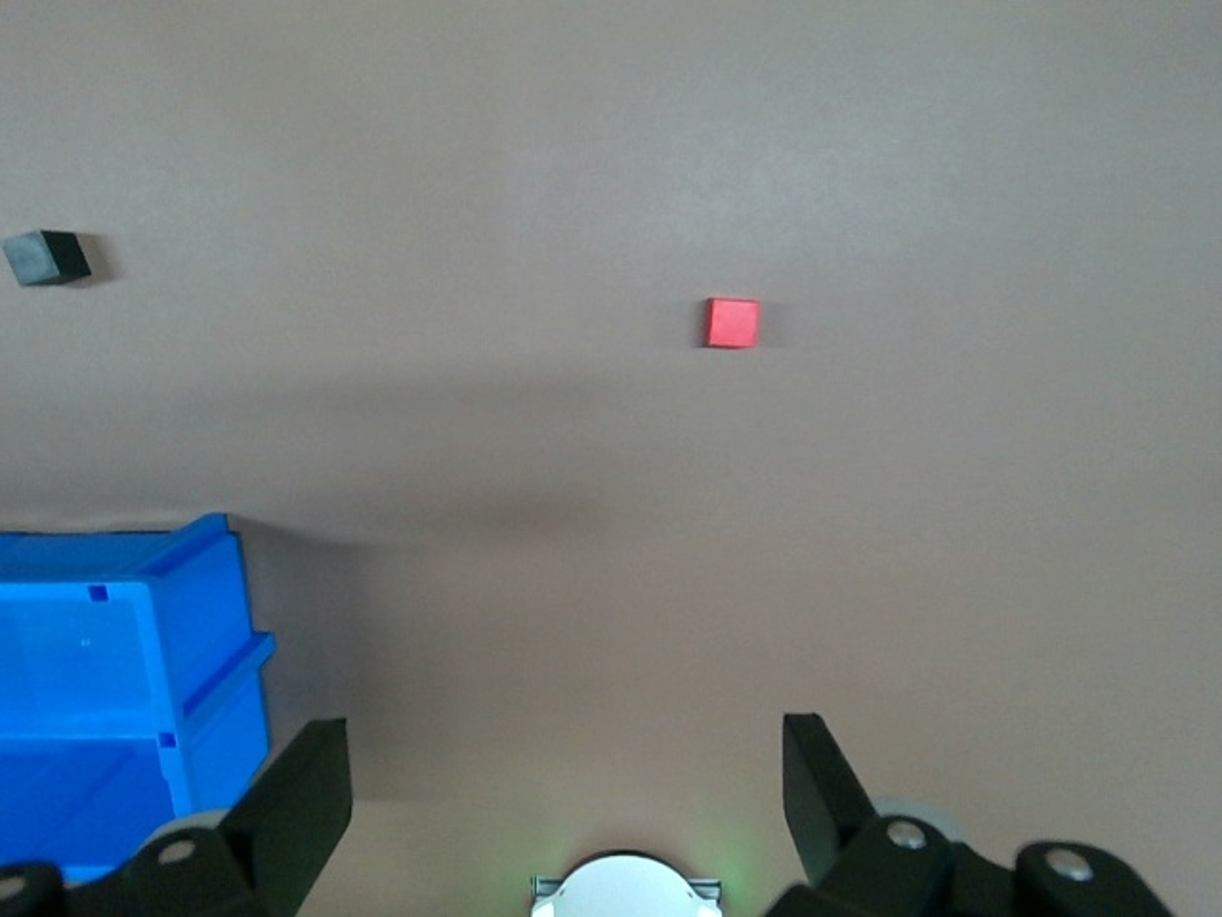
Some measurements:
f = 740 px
The estimated width of the red cube near (732, 316) is 0.036 metres.
Measured from the camera, the closer of the big blue bin and the red cube near (732, 316) is the red cube.
The camera is separated from the black cube near (44, 258) by 0.561 metres.
The straight-line distance between the red cube near (732, 316) and the big blue bin near (134, 721) is 0.666 metres.
